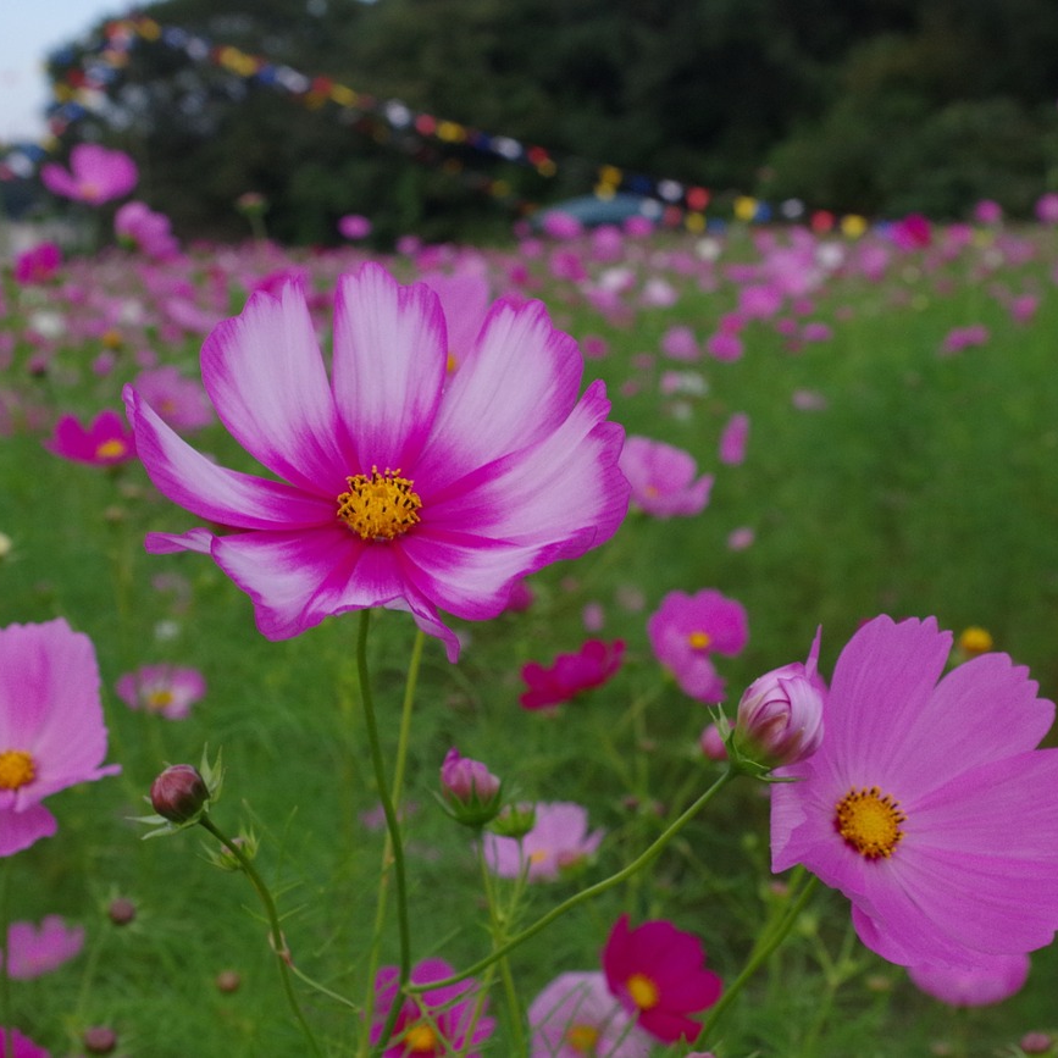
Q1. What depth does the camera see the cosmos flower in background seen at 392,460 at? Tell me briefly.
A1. Close to 28.2cm.

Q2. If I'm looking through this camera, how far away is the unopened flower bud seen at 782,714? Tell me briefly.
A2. Estimated at 23.6cm.

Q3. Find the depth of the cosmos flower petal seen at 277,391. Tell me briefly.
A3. Roughly 26.7cm.

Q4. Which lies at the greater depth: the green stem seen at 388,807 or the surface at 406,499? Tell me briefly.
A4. It's the surface at 406,499.

